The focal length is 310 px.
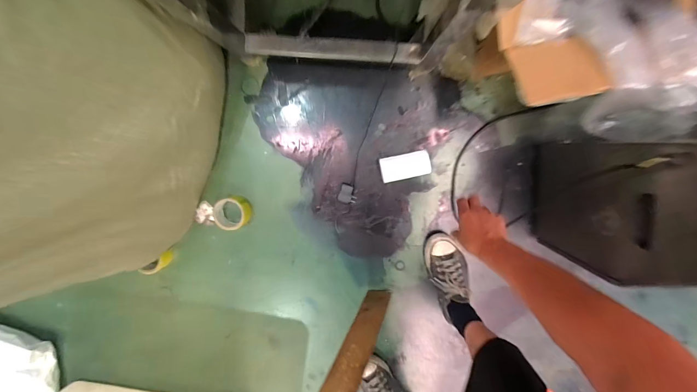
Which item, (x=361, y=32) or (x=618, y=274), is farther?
(x=361, y=32)

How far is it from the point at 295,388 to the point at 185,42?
100.8cm

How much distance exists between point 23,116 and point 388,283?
86.1 centimetres

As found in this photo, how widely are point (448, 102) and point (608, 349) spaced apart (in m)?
0.682

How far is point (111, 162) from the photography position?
2.000ft

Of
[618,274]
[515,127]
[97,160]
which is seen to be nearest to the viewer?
[97,160]

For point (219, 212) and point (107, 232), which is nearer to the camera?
point (107, 232)

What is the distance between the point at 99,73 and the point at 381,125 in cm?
60.9

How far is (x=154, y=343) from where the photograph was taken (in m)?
0.998

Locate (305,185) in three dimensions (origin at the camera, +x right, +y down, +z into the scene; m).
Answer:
(-0.125, -0.029, 0.910)

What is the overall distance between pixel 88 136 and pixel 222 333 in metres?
0.716

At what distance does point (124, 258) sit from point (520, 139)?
3.529 ft

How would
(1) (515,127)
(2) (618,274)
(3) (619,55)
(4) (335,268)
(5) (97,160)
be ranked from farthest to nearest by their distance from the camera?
(4) (335,268), (1) (515,127), (2) (618,274), (5) (97,160), (3) (619,55)

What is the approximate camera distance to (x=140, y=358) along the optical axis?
996 millimetres

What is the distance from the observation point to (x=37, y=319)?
979 mm

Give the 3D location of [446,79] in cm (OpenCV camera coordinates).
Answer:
(25.7, -30.6, 82.2)

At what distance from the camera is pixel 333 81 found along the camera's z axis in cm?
84.0

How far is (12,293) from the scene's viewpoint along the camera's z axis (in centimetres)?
54.9

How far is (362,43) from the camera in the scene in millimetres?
733

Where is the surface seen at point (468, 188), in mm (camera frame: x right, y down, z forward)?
(338, -21, 885)

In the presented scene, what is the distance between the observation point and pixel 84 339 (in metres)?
0.983

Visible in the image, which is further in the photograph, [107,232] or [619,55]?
[107,232]

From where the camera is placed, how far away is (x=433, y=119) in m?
0.857
